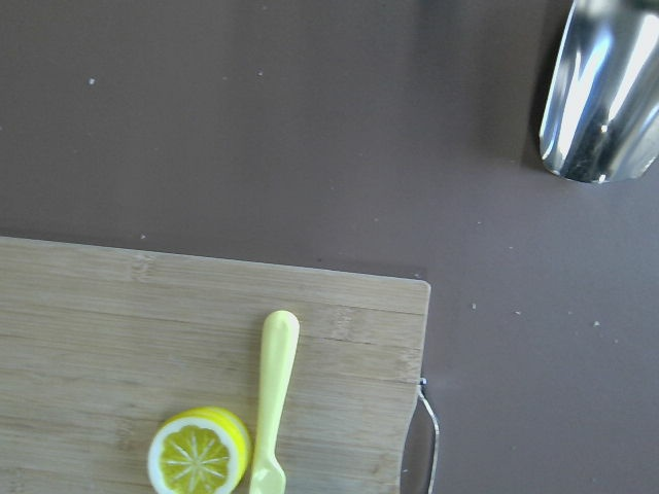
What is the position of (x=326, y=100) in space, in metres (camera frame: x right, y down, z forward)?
(-0.002, -0.096, 0.314)

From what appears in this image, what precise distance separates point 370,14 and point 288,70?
0.209 feet

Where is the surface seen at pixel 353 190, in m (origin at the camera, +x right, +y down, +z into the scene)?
(0.015, -0.036, 0.316)

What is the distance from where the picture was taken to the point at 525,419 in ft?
1.055

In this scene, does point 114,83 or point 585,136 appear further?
point 114,83

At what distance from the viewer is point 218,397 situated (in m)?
0.308

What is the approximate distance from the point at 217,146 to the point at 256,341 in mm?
131

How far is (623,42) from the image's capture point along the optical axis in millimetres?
270

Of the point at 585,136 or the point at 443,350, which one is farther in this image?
the point at 443,350

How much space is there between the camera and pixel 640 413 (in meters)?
0.319

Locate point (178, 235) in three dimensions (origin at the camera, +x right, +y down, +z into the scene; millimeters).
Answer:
(-102, -7, 321)

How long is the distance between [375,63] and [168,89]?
13.8 centimetres

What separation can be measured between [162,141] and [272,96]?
8.0 cm

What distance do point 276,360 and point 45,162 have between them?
205mm

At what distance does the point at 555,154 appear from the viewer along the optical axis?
298 mm

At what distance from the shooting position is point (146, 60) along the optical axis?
1.035 ft

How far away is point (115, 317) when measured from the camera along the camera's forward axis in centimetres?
30.7

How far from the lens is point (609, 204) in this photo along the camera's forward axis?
312 millimetres

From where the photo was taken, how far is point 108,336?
308mm

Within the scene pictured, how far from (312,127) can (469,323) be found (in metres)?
0.168
